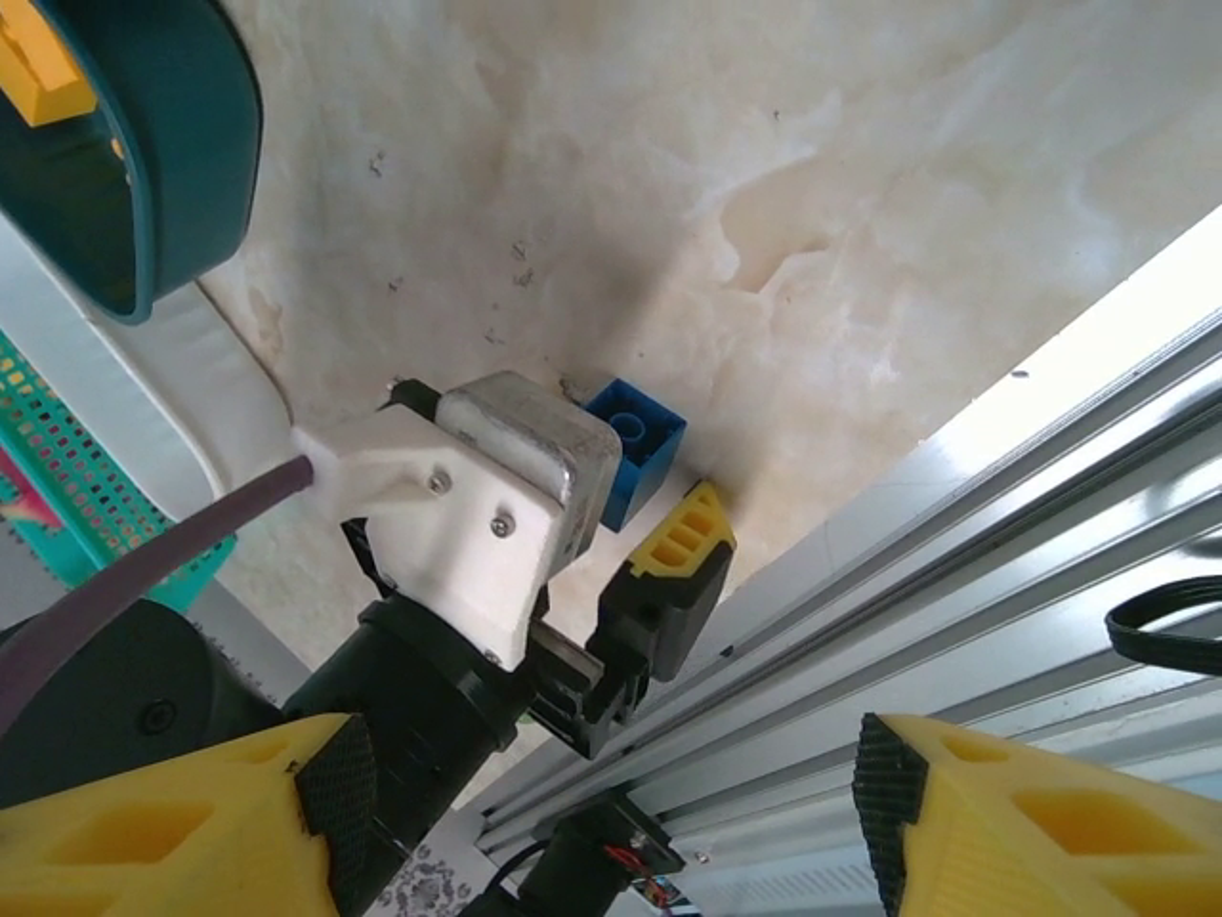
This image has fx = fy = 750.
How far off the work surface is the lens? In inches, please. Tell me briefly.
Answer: The camera is 7.5 inches above the work surface.
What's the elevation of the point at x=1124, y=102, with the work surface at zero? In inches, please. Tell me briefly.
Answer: Relative to the work surface, the height of the point at x=1124, y=102 is 0.0 inches.
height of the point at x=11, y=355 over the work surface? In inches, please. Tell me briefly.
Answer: Measured up from the work surface, the point at x=11, y=355 is at 2.7 inches.
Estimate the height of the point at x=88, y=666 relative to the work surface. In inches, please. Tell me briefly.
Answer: Relative to the work surface, the height of the point at x=88, y=666 is 7.1 inches.
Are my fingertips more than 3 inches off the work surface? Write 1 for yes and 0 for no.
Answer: 1
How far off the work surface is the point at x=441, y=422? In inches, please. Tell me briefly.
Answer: The point at x=441, y=422 is 3.9 inches above the work surface.
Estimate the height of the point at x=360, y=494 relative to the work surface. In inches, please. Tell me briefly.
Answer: Measured up from the work surface, the point at x=360, y=494 is at 4.8 inches.
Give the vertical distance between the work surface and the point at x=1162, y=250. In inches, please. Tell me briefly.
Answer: Relative to the work surface, the height of the point at x=1162, y=250 is 0.0 inches.
